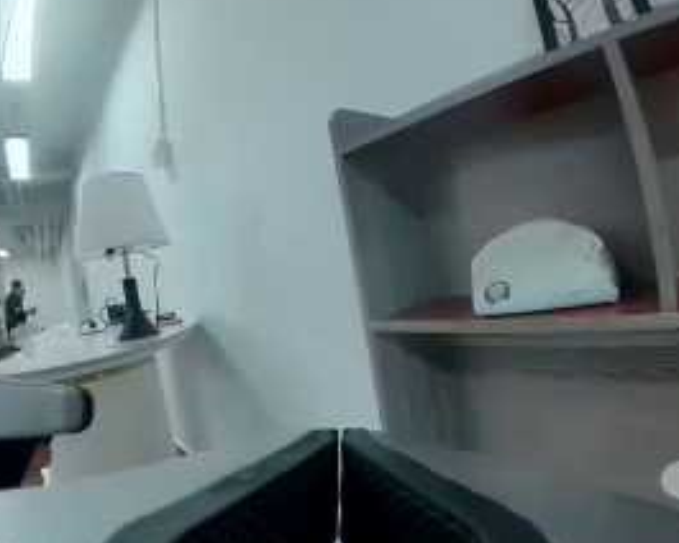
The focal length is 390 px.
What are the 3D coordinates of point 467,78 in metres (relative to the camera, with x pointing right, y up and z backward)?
(0.167, 0.250, -0.452)

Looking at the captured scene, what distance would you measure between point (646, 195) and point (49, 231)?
552.3cm

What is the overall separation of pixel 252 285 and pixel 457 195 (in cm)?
62.4

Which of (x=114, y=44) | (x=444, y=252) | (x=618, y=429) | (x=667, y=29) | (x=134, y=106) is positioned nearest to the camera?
(x=667, y=29)

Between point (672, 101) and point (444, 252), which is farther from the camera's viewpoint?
point (444, 252)

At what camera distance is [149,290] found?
1742 mm

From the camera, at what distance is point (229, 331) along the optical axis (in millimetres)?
1116

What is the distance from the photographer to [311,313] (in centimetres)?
79.6

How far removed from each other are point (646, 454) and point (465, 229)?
0.352 meters

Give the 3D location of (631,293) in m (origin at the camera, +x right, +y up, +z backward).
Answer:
(0.272, -0.025, -0.312)

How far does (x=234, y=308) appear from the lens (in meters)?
1.073

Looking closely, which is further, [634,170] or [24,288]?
[24,288]

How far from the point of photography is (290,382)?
903 mm

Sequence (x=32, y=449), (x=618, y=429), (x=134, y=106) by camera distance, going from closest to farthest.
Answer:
(x=32, y=449) → (x=618, y=429) → (x=134, y=106)

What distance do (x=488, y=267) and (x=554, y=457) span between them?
0.288 metres

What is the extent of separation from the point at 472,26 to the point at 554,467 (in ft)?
1.913

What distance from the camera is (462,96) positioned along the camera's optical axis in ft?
1.069

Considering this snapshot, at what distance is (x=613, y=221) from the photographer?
355 mm

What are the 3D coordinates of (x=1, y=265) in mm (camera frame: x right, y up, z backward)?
(-4148, -2, -3902)

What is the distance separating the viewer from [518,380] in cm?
46.7

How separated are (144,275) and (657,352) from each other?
1930 mm

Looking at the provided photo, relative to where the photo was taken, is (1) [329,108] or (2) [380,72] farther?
(1) [329,108]

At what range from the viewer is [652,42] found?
0.726ft
